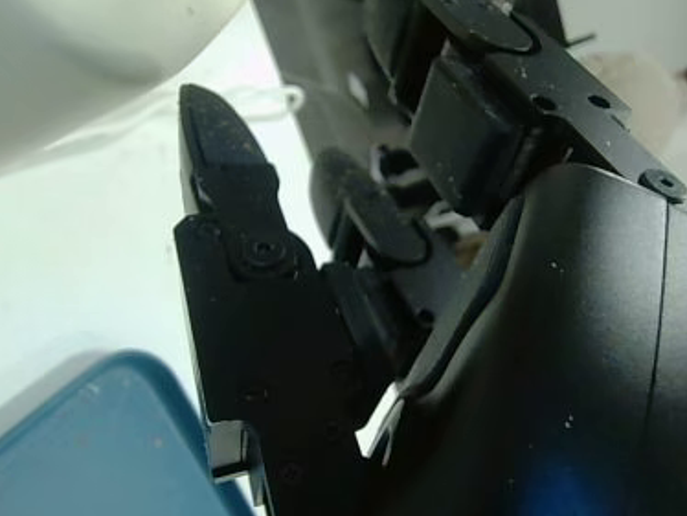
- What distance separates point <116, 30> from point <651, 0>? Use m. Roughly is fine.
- 3.68 m
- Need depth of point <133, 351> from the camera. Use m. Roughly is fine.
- 0.27 m
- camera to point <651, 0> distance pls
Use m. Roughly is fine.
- 3.03 m
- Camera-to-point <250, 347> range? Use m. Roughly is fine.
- 0.08 m
